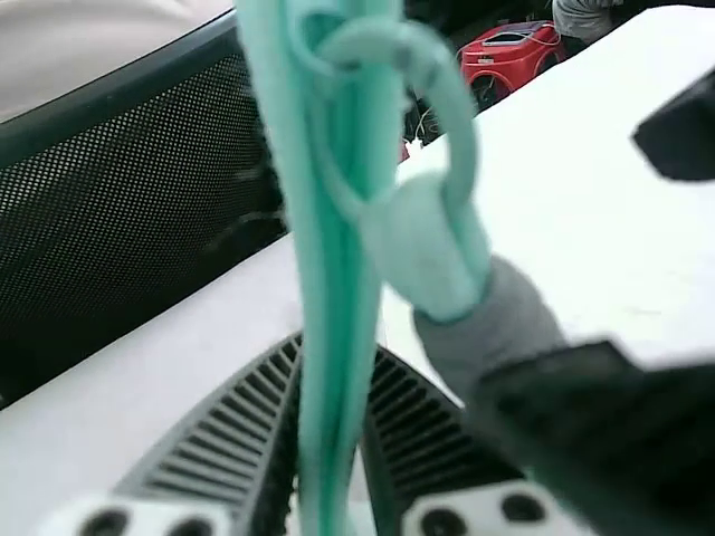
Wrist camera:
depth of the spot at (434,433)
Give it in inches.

The camera is 3.4 inches from the spot at (434,433).

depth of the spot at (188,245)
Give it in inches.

The camera is 18.6 inches from the spot at (188,245).

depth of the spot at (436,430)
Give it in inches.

The camera is 3.4 inches from the spot at (436,430).

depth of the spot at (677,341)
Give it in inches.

The camera is 10.0 inches from the spot at (677,341).

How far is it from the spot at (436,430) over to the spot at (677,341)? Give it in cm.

I'd say 22.3 centimetres.

